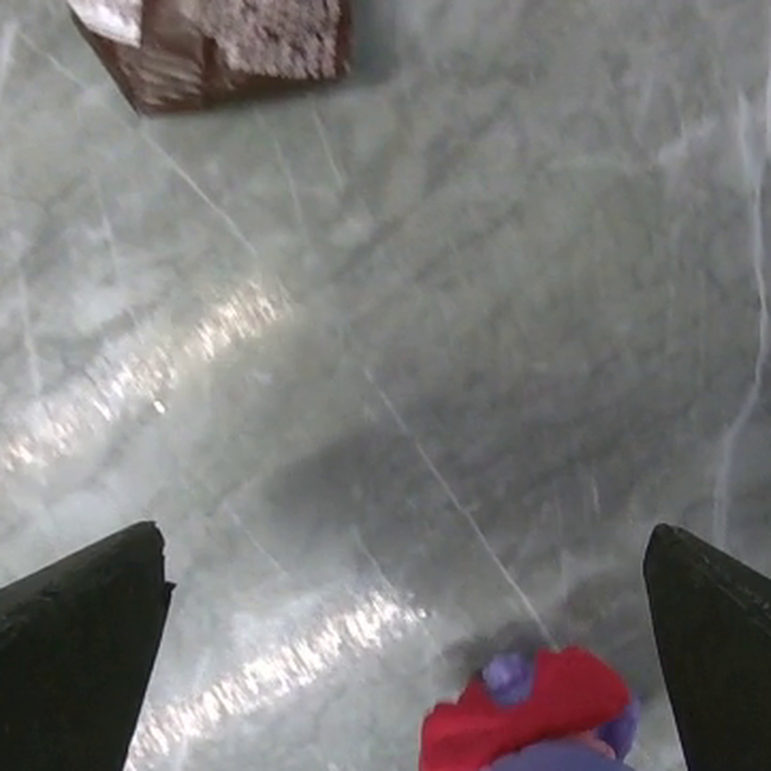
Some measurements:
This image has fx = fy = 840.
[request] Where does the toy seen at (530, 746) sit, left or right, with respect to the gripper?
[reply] right
